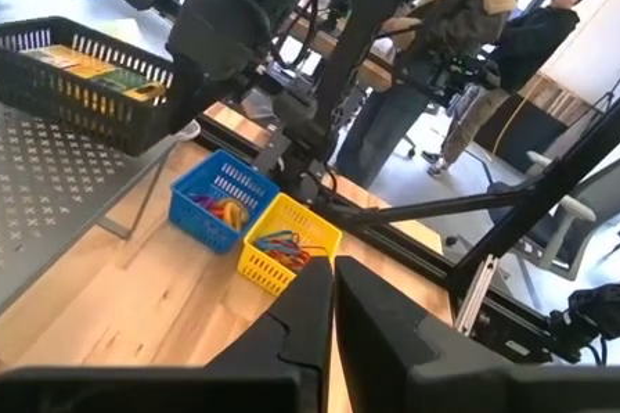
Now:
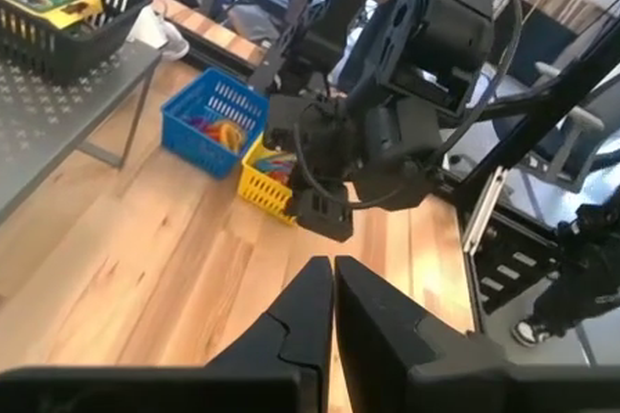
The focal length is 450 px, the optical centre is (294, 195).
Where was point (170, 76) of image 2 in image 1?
[183, 156]
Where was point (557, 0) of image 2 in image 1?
[546, 94]
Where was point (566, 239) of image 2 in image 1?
[558, 328]
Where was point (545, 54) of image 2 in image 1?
[537, 144]
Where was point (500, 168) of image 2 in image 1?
[490, 256]
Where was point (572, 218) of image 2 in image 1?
[565, 306]
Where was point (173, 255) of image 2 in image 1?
[171, 329]
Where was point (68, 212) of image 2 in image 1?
[74, 281]
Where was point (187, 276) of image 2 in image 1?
[183, 350]
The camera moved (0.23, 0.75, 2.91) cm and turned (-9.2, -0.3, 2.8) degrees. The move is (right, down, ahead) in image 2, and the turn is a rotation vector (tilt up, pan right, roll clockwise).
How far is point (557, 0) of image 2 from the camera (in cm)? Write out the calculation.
In image 1: (546, 94)
Lens distortion: small
Without the rotation = (546, 94) rotated by (9.2, 0.3, -2.8) degrees = (555, 1)
Disparity in x = 555 - 557 = -2 px, too small to triangulate
Estimated depth ≈ 449.0 cm
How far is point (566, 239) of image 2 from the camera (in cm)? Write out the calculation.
In image 1: (558, 328)
Lens distortion: small
Without the rotation = (558, 328) rotated by (9.2, 0.3, -2.8) degrees = (557, 240)
Disparity in x = 557 - 566 = -9 px, too small to triangulate
Estimated depth ≈ 83.5 cm
